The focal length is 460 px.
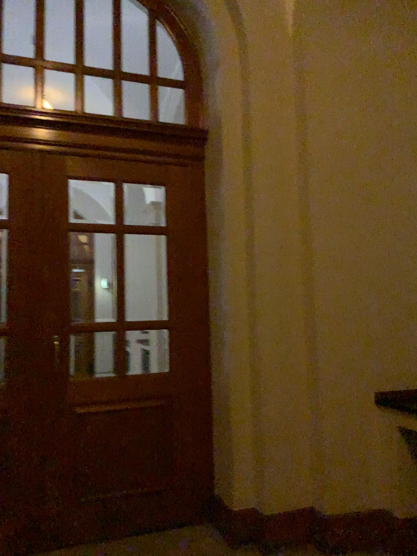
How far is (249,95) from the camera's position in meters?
3.22

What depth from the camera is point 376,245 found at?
3.15 meters

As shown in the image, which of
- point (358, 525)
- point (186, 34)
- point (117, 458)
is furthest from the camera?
point (186, 34)

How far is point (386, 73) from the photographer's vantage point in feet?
10.8

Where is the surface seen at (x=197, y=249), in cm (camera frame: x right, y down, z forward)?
(-7, -16, 343)

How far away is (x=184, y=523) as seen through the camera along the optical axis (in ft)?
10.6

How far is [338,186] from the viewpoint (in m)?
3.13

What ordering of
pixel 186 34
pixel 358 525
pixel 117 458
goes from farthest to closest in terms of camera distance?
pixel 186 34 → pixel 117 458 → pixel 358 525

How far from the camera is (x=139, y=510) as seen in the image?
317 cm

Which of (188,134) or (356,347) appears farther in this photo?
(188,134)

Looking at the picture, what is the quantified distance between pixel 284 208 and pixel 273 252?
306 millimetres

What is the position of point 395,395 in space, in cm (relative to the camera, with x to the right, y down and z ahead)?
(119, 78, 293)

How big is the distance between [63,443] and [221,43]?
9.59 ft

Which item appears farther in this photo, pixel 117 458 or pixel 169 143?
pixel 169 143

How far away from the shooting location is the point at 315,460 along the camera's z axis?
2965 mm

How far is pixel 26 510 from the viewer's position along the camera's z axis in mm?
2920

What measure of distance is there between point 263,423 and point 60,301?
5.13ft

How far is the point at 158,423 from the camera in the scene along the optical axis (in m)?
3.28

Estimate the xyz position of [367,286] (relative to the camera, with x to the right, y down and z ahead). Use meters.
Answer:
(1.07, 0.10, 3.10)

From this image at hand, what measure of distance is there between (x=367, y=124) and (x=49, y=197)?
2.25m

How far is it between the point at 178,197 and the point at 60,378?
4.98 ft

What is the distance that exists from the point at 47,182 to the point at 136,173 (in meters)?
0.63

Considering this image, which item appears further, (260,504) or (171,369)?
(171,369)
